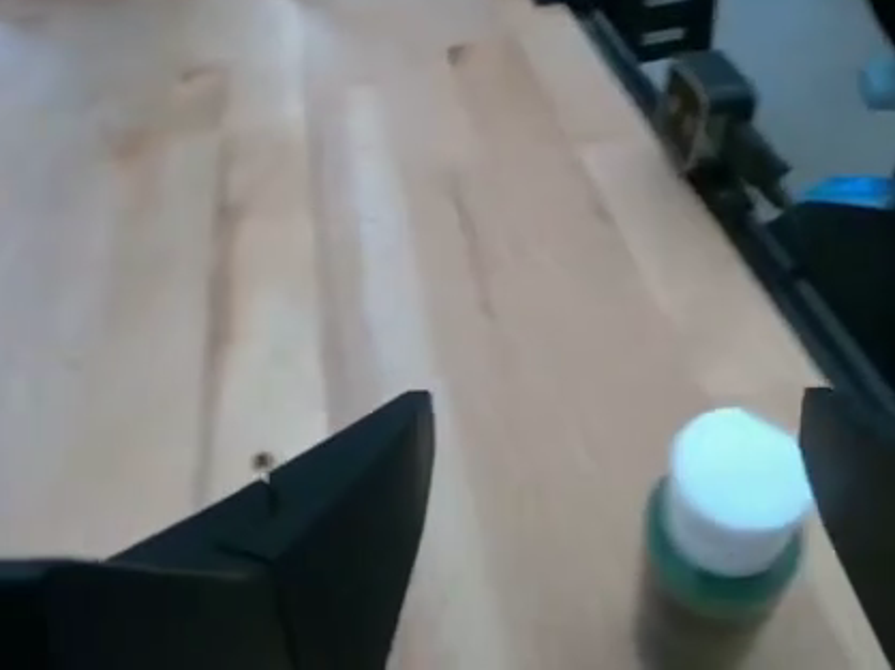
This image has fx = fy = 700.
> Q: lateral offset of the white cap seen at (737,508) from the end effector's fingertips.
2 cm right
